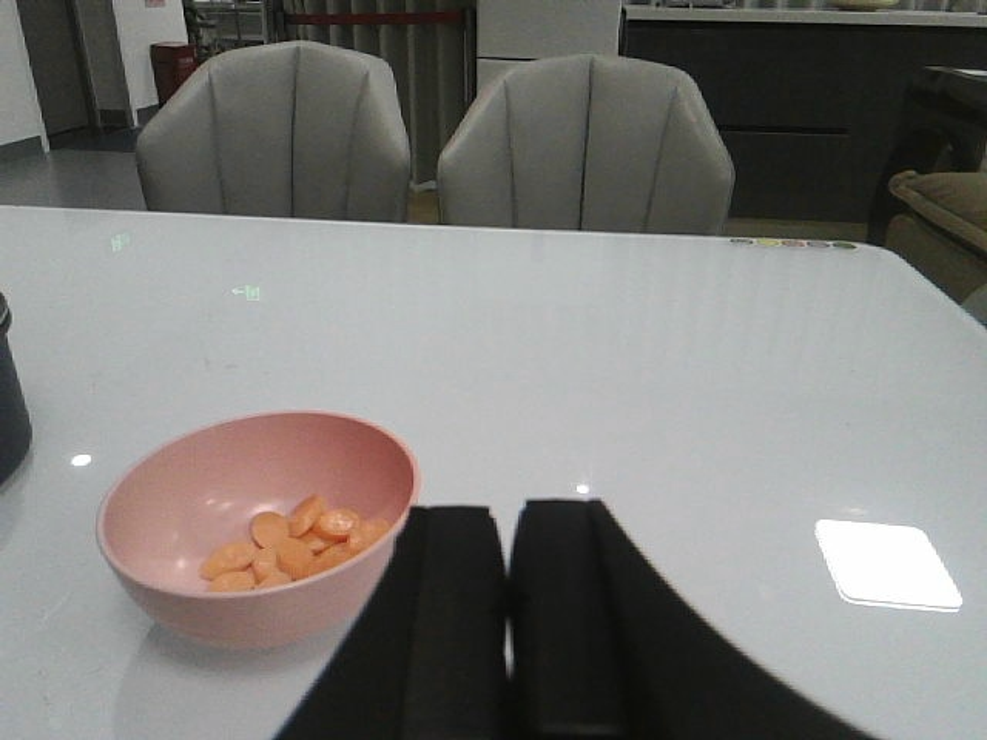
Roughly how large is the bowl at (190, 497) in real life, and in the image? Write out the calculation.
Real size ≈ 12.5 cm
Opposite edges: (120, 577), (418, 478)
Size in pixels = √((418 − 120)² + (577 − 478)²) = 314 px
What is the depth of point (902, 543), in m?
0.398
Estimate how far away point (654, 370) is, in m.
0.572
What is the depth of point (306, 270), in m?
0.764
